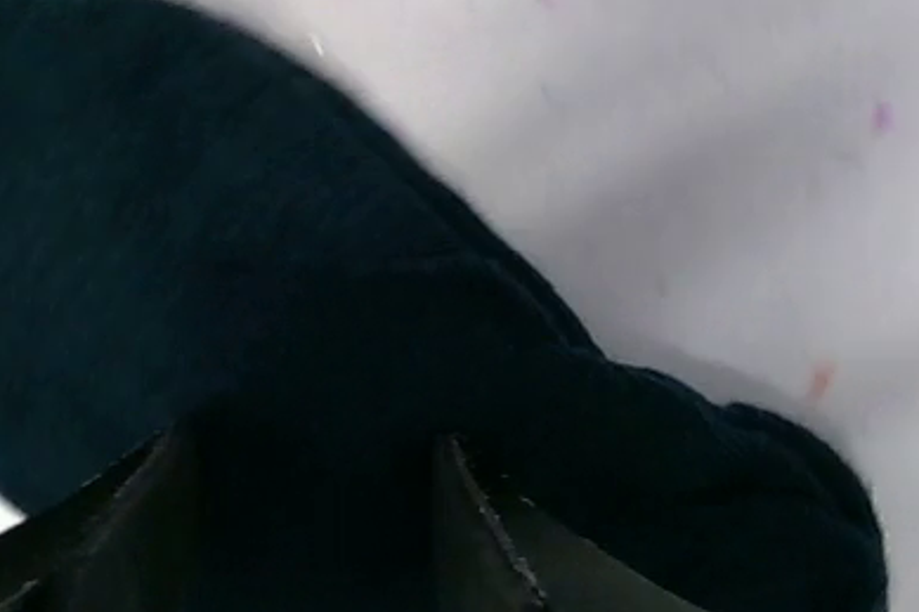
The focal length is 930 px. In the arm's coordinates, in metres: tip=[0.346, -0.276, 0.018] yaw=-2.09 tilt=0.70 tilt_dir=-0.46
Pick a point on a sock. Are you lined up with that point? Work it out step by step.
Sock: at (76, 218)
Spot straight below the gripper: (311, 451)
Offset right in the image: about -0.037 m
Offset up in the image: about 0.037 m
Image right, in the arm's axes = (cos(yaw), sin(yaw)) = (cos(-2.09), sin(-2.09)) = (-0.496, -0.868)
Image up, in the arm's axes = (-sin(yaw), cos(yaw)) = (0.868, -0.496)
Move = offset right * image right + offset up * image up = -0.037 * (-0.496, -0.868) + 0.037 * (0.868, -0.496) = (0.050, 0.014) m
New position = tip + move = (0.346, -0.276) + (0.050, 0.014) = (0.396, -0.262) m
Distance to move = sqrt(0.050^2 + 0.014^2) = 0.052 m
Lined up (within 0.02 m)? 0.052 >= 0.02, so no
